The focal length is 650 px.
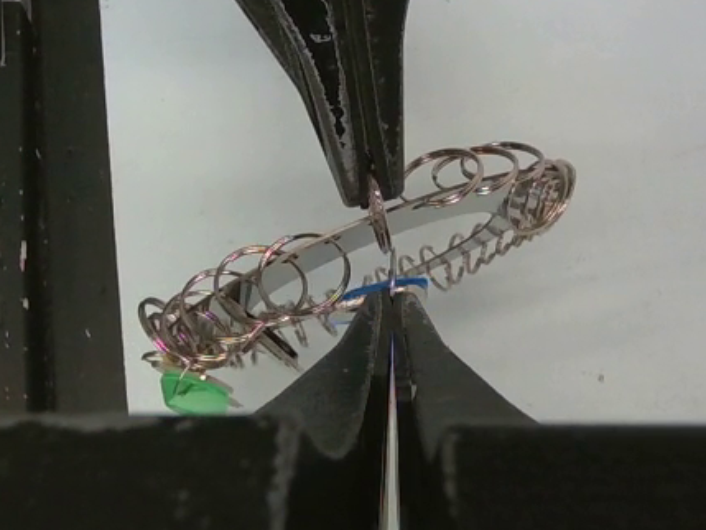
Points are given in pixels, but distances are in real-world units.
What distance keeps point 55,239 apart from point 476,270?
0.226 meters

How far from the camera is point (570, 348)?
36.3cm

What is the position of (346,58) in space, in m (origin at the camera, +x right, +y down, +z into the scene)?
(-0.001, -0.039, 0.119)

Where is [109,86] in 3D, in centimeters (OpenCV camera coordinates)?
(-13.7, -10.1, 36.7)

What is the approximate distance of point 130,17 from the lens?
38.1cm

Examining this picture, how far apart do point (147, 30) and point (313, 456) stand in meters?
0.389

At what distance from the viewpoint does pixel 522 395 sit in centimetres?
35.0

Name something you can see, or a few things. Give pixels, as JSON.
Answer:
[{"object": "keyring", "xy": [295, 275]}]

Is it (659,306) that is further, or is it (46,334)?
(659,306)

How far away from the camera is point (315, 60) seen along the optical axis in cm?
12.0

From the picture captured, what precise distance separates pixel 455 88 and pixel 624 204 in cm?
13.1

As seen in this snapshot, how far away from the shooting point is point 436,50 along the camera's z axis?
1.338ft

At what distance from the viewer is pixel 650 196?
400 millimetres

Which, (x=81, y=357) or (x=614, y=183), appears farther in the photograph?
(x=614, y=183)

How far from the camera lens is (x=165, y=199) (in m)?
0.353

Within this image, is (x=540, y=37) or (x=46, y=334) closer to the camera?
(x=46, y=334)

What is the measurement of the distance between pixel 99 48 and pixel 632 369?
1.183 feet

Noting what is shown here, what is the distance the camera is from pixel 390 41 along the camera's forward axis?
0.119 meters
